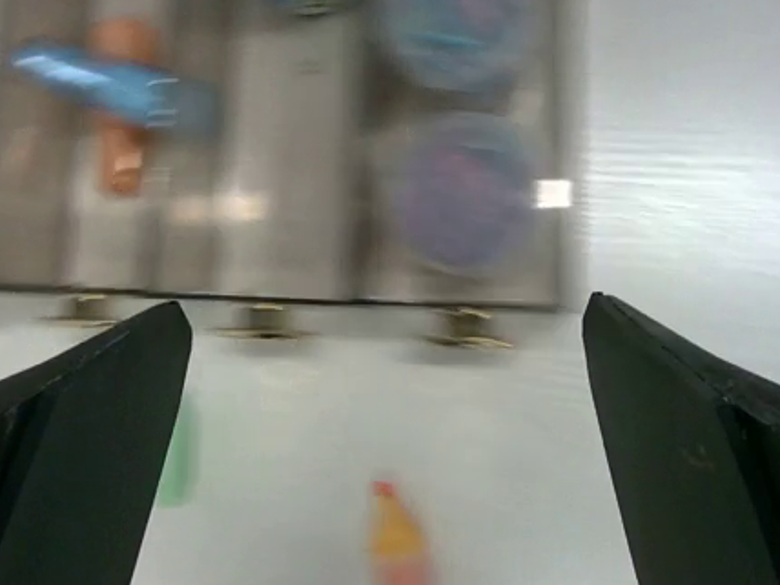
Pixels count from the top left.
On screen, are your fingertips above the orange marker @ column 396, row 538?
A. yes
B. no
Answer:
A
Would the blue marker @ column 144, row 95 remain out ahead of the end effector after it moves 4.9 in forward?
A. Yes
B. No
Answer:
A
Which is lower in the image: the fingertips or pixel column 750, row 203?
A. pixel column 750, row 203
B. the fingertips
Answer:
B
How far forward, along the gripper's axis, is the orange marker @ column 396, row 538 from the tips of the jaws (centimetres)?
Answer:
0.9 cm.
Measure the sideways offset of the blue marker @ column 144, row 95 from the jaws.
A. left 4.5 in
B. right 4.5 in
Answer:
A
